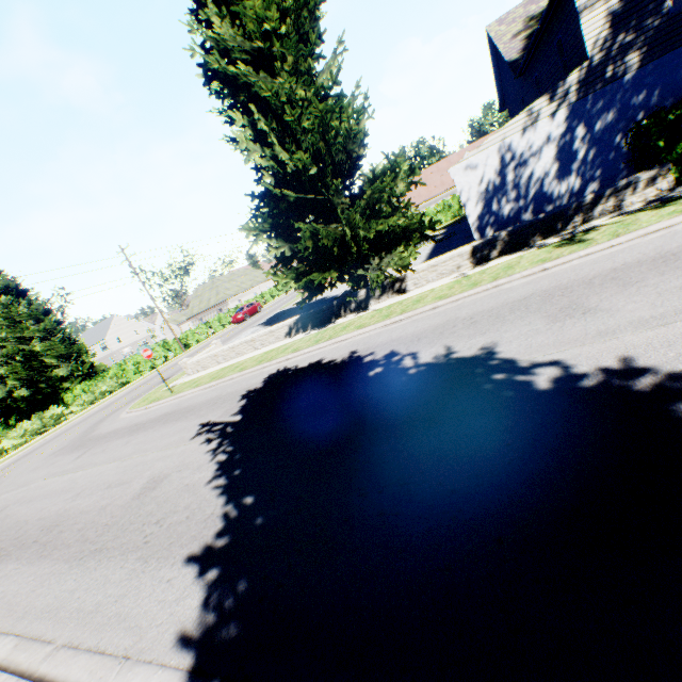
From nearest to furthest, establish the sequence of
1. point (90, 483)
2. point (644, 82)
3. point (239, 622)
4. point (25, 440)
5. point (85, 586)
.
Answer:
point (239, 622)
point (85, 586)
point (90, 483)
point (644, 82)
point (25, 440)

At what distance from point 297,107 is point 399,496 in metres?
12.1

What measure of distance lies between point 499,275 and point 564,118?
24.8 feet

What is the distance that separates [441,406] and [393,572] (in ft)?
7.90

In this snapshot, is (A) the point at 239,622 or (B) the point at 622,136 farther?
(B) the point at 622,136

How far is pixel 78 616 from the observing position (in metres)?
4.22

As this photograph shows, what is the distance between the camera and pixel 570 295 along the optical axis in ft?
20.6

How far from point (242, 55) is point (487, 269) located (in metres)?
10.4

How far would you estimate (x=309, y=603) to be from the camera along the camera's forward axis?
296 centimetres

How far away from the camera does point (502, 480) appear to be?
323 cm

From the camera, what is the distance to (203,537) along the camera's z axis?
14.9 feet

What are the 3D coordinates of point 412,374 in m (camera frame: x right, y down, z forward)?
(1.31, 0.61, 6.21)

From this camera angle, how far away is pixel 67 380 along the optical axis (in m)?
36.9

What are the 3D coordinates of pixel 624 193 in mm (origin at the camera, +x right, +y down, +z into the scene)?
(7944, -4129, 9539)

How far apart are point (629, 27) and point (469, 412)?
570 inches

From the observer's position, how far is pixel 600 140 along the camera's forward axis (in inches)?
469

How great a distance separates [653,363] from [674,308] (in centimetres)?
140

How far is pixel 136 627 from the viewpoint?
11.9ft

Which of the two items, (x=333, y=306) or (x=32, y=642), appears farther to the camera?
(x=333, y=306)

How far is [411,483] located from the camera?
3.72 m

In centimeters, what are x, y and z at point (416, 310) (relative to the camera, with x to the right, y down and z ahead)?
(215, -87, 974)

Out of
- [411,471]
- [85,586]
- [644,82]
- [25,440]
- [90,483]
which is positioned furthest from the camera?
[25,440]
